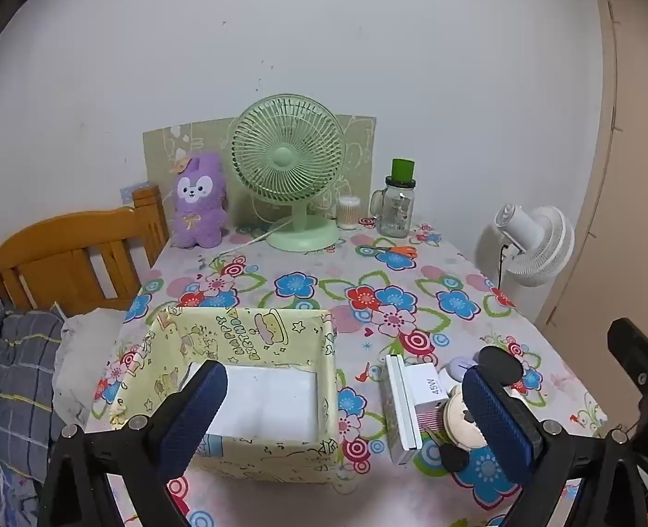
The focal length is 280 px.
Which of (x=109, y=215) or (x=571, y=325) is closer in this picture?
(x=109, y=215)

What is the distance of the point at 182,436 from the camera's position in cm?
6.6

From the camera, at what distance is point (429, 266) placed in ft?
1.864

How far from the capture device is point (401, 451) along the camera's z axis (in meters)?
0.214

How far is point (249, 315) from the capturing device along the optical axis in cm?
29.5

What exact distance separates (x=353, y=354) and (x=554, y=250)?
71.2 cm

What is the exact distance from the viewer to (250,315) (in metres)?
0.295

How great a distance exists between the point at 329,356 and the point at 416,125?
68.3cm

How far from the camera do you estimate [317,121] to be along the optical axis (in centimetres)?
45.1

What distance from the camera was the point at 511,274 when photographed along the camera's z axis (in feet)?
2.597

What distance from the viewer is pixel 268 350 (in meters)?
0.313

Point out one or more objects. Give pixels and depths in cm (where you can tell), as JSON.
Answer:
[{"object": "swab tub", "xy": [349, 212], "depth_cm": 69.9}, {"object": "floral tablecloth", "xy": [386, 291], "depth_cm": 48.9}, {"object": "yellow cartoon-print box", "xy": [248, 328], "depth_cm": 30.1}, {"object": "wooden bedhead", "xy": [63, 259]}, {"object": "green desk fan", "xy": [289, 167], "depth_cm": 48.0}, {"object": "purple plush", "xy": [199, 201], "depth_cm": 58.9}]

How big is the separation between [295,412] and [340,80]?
69.3 centimetres

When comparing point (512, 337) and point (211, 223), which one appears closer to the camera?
point (512, 337)

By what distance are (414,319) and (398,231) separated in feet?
0.983

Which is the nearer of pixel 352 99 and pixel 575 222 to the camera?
pixel 352 99

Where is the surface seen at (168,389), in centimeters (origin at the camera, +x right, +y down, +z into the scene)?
(-17.8, 13.7, 26.2)

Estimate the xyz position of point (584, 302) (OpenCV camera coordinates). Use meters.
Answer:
(1.215, 0.159, 0.900)
